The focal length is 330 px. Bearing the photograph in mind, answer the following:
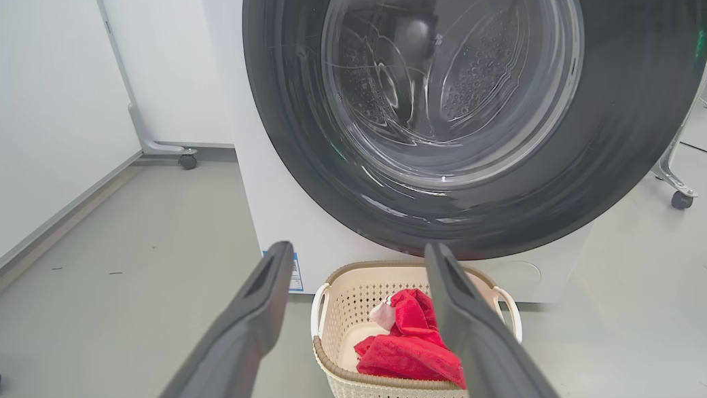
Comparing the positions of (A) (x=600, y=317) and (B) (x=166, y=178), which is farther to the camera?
(B) (x=166, y=178)

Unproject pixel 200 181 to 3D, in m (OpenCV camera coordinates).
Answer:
(-0.510, -0.058, 1.135)

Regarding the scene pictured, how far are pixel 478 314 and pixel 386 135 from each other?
0.45 metres

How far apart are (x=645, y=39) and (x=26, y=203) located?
1.16 meters

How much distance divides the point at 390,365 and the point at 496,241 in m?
0.21

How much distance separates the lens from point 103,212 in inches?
38.67

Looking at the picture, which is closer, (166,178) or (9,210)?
(9,210)

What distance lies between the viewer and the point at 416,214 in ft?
1.60

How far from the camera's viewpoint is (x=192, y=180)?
1.15 m

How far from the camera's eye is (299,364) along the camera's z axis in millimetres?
560

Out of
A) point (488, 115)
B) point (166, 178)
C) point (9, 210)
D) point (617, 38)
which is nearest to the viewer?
point (617, 38)

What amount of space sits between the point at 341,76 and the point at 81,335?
66.6cm

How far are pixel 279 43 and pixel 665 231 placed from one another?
3.504 feet

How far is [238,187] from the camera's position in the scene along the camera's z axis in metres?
1.09

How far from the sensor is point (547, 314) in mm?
634

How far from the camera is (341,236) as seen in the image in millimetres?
574

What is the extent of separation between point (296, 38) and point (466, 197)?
30.6cm

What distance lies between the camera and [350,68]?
0.46 meters

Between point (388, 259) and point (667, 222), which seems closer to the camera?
point (388, 259)

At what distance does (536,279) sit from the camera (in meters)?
0.59

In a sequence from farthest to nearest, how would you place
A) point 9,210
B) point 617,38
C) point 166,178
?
point 166,178 > point 9,210 > point 617,38

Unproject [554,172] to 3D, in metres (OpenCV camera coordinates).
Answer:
(0.261, -0.034, 0.425)

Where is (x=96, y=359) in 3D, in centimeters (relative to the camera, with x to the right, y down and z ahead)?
(-44.5, 27.9, 58.1)
